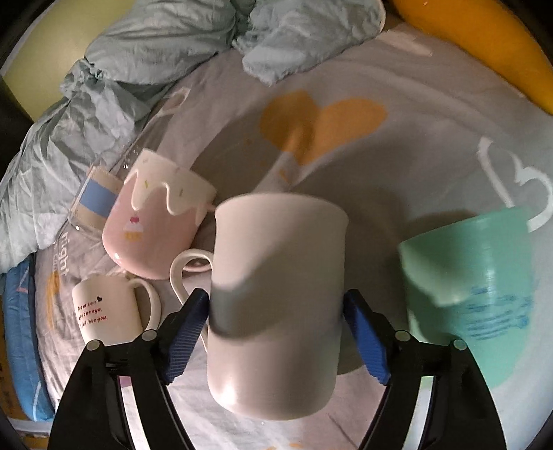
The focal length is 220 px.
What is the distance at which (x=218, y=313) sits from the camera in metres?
0.096

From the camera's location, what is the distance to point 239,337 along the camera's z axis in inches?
3.39

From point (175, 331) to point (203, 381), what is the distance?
111mm

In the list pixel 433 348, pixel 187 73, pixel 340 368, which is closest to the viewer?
pixel 433 348

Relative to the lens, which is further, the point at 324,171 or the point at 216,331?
the point at 324,171

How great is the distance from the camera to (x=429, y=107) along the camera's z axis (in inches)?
6.76

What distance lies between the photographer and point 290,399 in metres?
0.075

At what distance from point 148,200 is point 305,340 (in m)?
0.134

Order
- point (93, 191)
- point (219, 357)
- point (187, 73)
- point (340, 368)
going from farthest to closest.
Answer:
point (187, 73), point (93, 191), point (340, 368), point (219, 357)

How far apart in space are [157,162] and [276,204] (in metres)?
0.103

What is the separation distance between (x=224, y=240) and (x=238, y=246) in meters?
0.010

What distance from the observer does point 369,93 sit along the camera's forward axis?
0.200 m

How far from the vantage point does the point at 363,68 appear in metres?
0.221

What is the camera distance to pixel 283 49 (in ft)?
0.747

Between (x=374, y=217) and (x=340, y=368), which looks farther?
(x=374, y=217)

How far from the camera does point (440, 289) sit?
0.235 feet

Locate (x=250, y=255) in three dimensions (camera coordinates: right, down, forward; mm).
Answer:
(-11, 13, 94)

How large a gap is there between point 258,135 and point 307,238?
156 millimetres

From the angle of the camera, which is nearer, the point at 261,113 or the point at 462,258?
the point at 462,258

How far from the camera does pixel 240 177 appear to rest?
7.68 inches

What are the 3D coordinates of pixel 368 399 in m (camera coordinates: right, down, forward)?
(0.065, 0.121, 0.104)

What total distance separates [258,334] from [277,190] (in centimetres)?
12.2

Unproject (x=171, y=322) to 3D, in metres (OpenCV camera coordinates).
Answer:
(-0.045, 0.042, 0.078)
